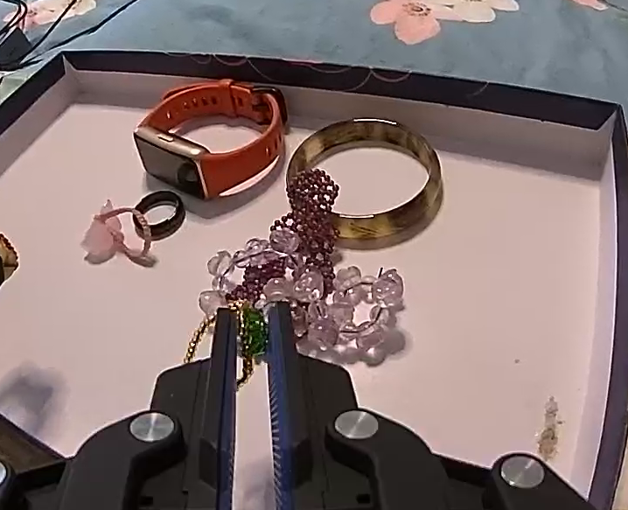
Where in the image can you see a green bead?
[249, 331]

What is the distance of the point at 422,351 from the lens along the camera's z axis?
0.558 ft

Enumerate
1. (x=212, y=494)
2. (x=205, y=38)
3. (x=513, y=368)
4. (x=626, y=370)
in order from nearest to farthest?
1. (x=212, y=494)
2. (x=626, y=370)
3. (x=513, y=368)
4. (x=205, y=38)

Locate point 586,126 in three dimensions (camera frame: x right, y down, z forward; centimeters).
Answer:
(11.3, -4.9, 19.6)

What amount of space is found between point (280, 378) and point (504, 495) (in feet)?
0.151

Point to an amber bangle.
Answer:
(367, 182)

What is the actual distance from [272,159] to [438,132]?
2.87 inches

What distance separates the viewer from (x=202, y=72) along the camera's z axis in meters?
0.253

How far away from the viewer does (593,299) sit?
0.560ft

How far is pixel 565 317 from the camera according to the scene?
16.9 cm

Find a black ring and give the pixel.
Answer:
(159,214)

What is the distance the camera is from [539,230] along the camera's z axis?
19.3cm

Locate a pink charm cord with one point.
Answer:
(109, 239)

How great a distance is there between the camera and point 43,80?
27.1 centimetres

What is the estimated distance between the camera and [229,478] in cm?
7.9

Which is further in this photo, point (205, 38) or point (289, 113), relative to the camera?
point (205, 38)

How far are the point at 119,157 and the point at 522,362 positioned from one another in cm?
20.5

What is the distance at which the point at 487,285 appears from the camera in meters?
0.182

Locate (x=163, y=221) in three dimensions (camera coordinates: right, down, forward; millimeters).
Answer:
(-62, -13, 215)

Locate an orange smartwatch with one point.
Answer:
[214,143]

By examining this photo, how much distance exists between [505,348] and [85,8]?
0.738 metres

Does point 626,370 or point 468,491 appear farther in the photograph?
point 626,370
